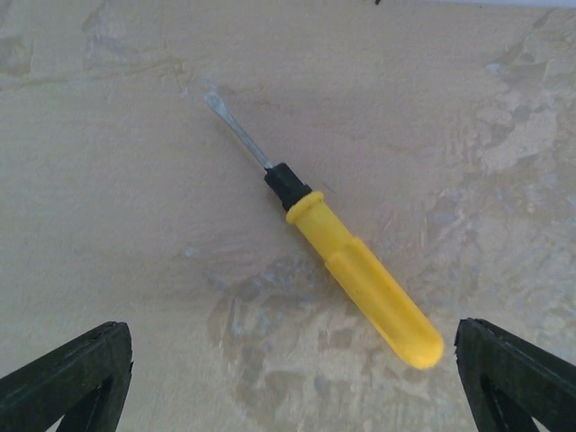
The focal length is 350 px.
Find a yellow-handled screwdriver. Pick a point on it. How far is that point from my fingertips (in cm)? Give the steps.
Where the fingertips would meet: pixel (294, 341), depth ≈ 9.5 cm
Yellow-handled screwdriver: pixel (360, 279), depth ≈ 13.6 cm
Ahead = object depth - fingertip depth = 13.6 - 9.5 = 4.1 cm
Right of the fingertips ≈ 2.6 cm
Down from the fingertips ≈ -1.0 cm
Total distance = √(ahead² + right² + down²) = √(4.1² + 2.6² + (-1.0)²) = 5.0 cm
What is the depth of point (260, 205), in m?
0.160
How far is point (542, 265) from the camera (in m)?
0.156
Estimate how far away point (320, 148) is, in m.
0.169
